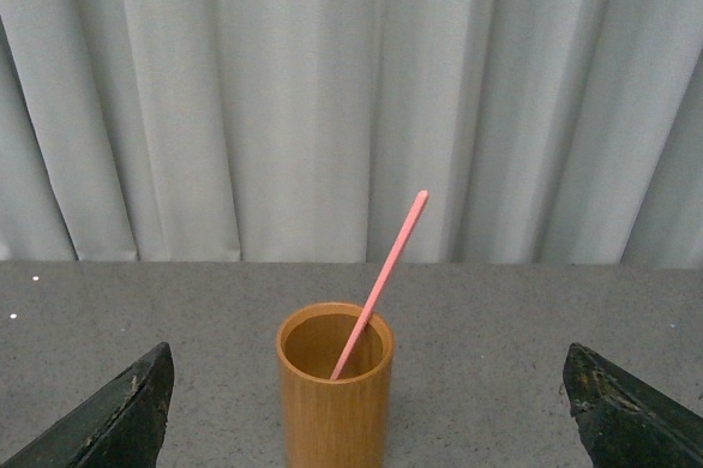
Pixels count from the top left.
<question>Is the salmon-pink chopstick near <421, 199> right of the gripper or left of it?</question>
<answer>Right, I think.</answer>
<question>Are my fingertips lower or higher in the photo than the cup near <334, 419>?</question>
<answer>The fingertips are higher in the photo.</answer>
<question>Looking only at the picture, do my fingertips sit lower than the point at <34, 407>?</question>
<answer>No.</answer>
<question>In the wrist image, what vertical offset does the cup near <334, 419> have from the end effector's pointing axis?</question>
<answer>Approximately 181 mm down.</answer>
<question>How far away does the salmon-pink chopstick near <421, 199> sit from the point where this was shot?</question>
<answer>Somewhere near 325 mm.</answer>
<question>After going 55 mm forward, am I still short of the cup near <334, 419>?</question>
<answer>yes</answer>
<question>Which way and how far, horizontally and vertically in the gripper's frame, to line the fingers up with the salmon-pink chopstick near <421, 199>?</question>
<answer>The gripper should go 61 mm right and 65 mm down.</answer>
